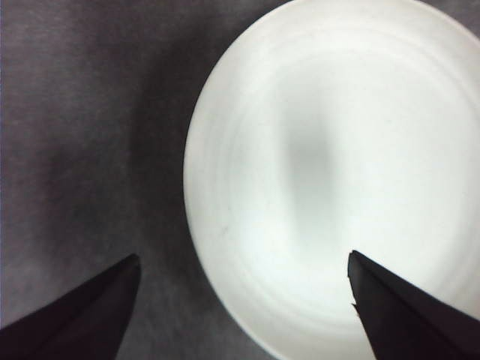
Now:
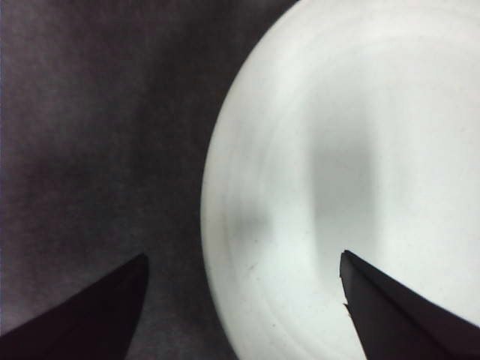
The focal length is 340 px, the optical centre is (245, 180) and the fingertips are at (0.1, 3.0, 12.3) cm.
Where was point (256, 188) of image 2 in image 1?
[228, 166]
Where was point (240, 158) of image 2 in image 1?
[214, 142]
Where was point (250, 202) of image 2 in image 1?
[224, 177]
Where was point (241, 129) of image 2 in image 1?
[214, 119]
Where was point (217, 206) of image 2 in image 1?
[196, 178]
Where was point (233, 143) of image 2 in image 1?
[208, 129]
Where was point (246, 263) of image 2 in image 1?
[221, 225]
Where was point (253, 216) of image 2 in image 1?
[226, 188]
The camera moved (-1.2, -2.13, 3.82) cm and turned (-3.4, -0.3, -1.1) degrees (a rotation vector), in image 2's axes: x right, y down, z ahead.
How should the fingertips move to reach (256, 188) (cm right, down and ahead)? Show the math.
Same point in image 1: (228, 166)
Lens distortion: small
Corrected for the turn = (228, 166) rotated by (3.4, 0.3, 1.1) degrees = (230, 145)
Shift in y = 145 - 188 = -43 px
Pixels from centre = 145 - 180 = -35 px
Depth = (focal length · move down - pixels from centre · move ahead) / shift = (340 · (-2.13) - (-35) · 3.82) / (-43) = (-724.2 - (-133.7)) / (-43) = -590.5 / (-43) = 13.7 cm
Right of the camera = (x - centre x) · depth / focal length = (256 - 245) · 13.7 / 340 = 0.4 cm
Down from the camera = (y - centre y) · depth / focal length = (188 - 180) · 13.7 / 340 = 0.3 cm
From the fingertips = (right, down, depth) - fingertips = (0.4, 0.3, 13.7) - (0.1, 3.0, 12.3) = (0.3, -2.7, 1.4) cm
Between the fingers? no
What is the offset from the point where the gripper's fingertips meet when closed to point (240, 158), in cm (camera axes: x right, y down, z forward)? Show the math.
Same point in image 1: (214, 142)
Lens distortion: small
Corrected for the turn = (214, 142) rotated by (3.4, 0.3, 1.1) degrees = (216, 121)
Shift in y = 121 - 158 = -37 px
Pixels from centre = 121 - 180 = -59 px
Depth = (focal length · move down - pixels from centre · move ahead) / shift = (340 · (-2.13) - (-59) · 3.82) / (-37) = (-724.2 - (-225.38)) / (-37) = -498.82 / (-37) = 13.5 cm
Right of the camera = (x - centre x) · depth / focal length = (240 - 245) · 13.5 / 340 = -0.2 cm
Down from the camera = (y - centre y) · depth / focal length = (158 - 180) · 13.5 / 340 = -0.9 cm
From the fingertips = (right, down, depth) - fingertips = (-0.2, -0.9, 13.5) - (0.1, 3.0, 12.3) = (-0.3, -3.9, 1.2) cm
Between the fingers? no
